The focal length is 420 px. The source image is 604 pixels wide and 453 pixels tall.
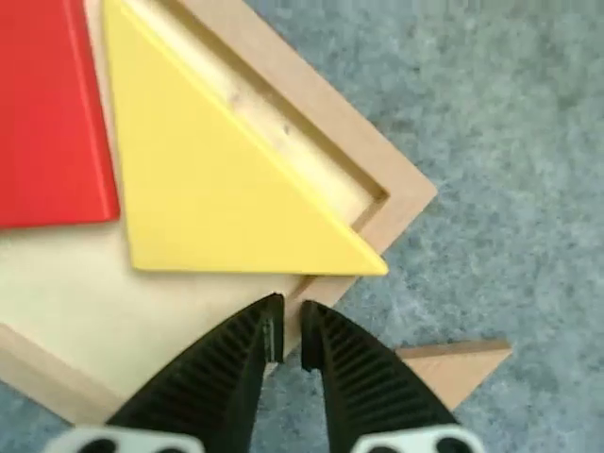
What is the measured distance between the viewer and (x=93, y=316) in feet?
0.40

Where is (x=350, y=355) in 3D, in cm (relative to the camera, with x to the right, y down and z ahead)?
(0.9, 2.9, 9.8)

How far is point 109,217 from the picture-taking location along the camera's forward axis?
4.33 inches

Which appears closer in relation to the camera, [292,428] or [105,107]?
[105,107]

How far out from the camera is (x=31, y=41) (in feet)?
0.33

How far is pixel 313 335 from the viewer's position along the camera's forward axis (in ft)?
0.36

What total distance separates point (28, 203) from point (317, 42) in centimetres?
8.4

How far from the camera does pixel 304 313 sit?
0.12 m

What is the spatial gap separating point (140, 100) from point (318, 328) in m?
0.07

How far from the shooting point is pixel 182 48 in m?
0.11

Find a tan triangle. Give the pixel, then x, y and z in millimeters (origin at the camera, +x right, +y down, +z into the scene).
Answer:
(453, 362), at (42, 40, 125)

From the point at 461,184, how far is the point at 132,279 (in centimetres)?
9.7

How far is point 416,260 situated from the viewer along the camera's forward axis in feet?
0.41

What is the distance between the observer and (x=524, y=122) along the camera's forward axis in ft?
0.39

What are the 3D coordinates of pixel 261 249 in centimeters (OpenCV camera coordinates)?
(-1.3, 0.6, 11.1)

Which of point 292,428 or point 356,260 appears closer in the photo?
point 356,260

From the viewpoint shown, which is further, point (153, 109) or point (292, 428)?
point (292, 428)

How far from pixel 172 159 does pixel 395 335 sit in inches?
3.26
